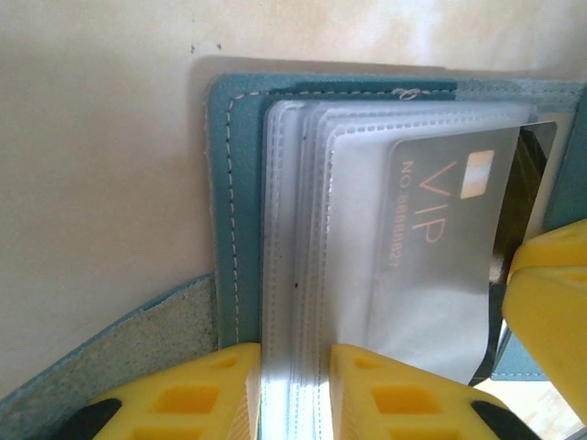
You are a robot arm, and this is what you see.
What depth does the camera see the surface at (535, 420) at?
Approximately 19.7 cm
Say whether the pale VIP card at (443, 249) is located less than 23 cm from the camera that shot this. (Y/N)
Y
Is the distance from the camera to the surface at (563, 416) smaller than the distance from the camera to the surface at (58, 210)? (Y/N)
N
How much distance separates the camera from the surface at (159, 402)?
Approximately 6.7 cm
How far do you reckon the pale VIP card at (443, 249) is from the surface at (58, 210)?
Approximately 8.5 cm
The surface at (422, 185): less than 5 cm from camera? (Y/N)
N
